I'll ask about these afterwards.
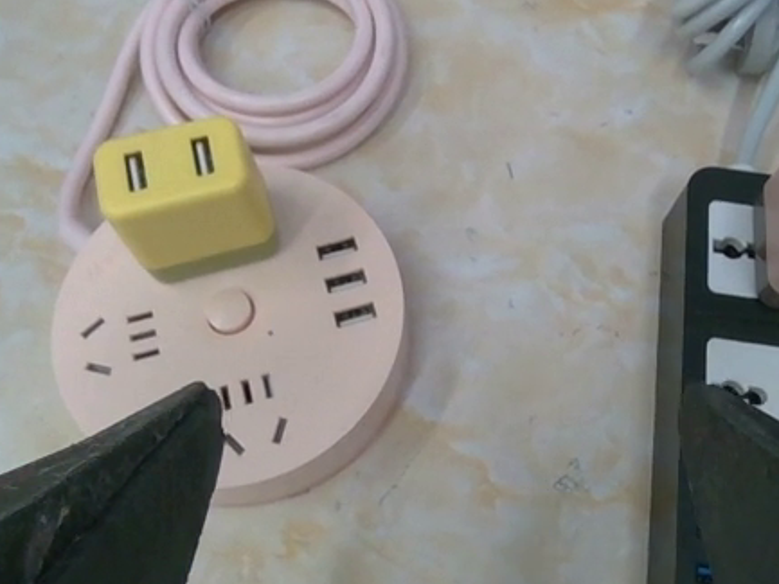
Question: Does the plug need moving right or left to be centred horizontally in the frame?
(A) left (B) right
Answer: B

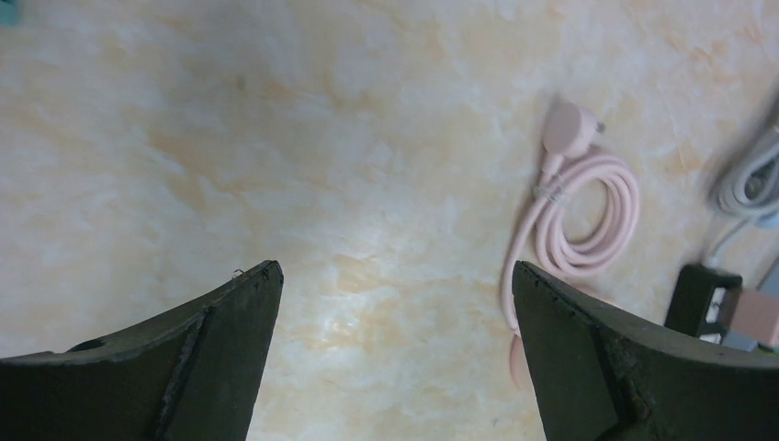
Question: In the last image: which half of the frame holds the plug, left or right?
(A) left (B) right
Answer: B

